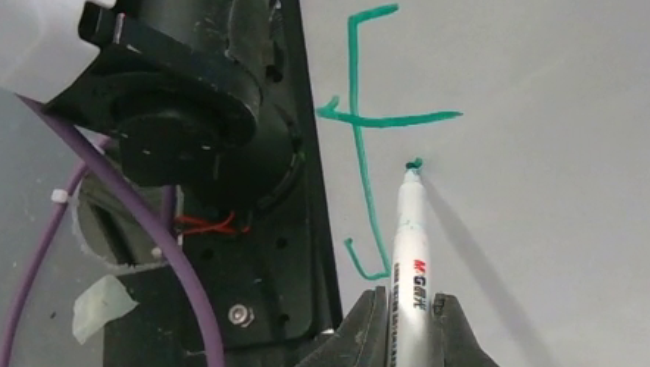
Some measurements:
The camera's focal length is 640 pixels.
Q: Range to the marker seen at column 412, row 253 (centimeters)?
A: 15.2 cm.
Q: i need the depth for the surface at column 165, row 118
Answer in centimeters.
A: Approximately 23.9 cm.
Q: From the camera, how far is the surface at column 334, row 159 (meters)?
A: 0.206 m or so.
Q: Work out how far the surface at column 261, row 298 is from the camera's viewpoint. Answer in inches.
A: The camera is 12.8 in from the surface at column 261, row 298.
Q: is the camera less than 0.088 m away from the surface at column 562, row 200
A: no
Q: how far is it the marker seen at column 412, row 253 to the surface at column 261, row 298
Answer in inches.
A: The distance is about 7.3 in.
